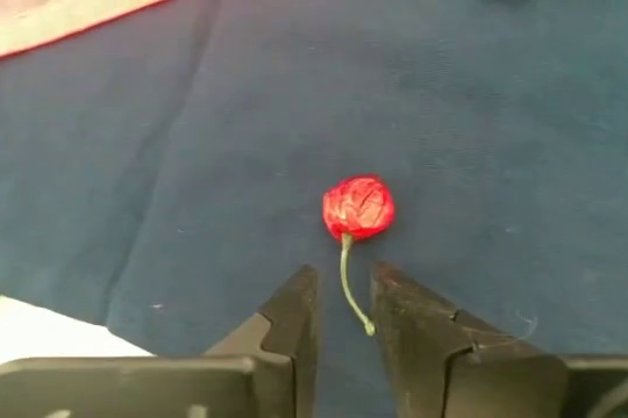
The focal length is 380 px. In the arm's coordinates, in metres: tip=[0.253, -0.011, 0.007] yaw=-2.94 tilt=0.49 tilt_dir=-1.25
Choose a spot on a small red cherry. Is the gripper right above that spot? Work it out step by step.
Small red cherry: at (359, 208)
Spot straight below the gripper: (345, 274)
Offset right in the image: about 0.004 m
Offset up in the image: about 0.020 m
Image right, in the arm's axes = (cos(yaw), sin(yaw)) = (cos(-2.94), sin(-2.94)) = (-0.980, -0.200)
Image up, in the arm's axes = (-sin(yaw), cos(yaw)) = (0.200, -0.980)
Move = offset right * image right + offset up * image up = 0.004 * (-0.980, -0.200) + 0.020 * (0.200, -0.980) = (0.000, -0.020) m
Target = tip + move = (0.253, -0.011) + (0.000, -0.020) = (0.253, -0.031) m
Distance to move = sqrt(0.000^2 + (-0.020)^2) = 0.02000 m
Lined up (within 0.02 m)? 0.02000 >= 0.02, so no
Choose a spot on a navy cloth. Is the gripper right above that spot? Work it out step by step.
Navy cloth: at (518, 138)
Spot straight below the gripper: (345, 274)
Offset right in the image: about 0.057 m
Offset up in the image: about 0.044 m
Image right, in the arm's axes = (cos(yaw), sin(yaw)) = (cos(-2.94), sin(-2.94)) = (-0.980, -0.200)
Image up, in the arm's axes = (-sin(yaw), cos(yaw)) = (0.200, -0.980)
Move = offset right * image right + offset up * image up = 0.057 * (-0.980, -0.200) + 0.044 * (0.200, -0.980) = (-0.047, -0.055) m
Target = tip + move = (0.253, -0.011) + (-0.047, -0.055) = (0.206, -0.066) m
Distance to move = sqrt((-0.047)^2 + (-0.055)^2) = 0.072 m
Lined up (within 0.02 m)? 0.072 >= 0.02, so no
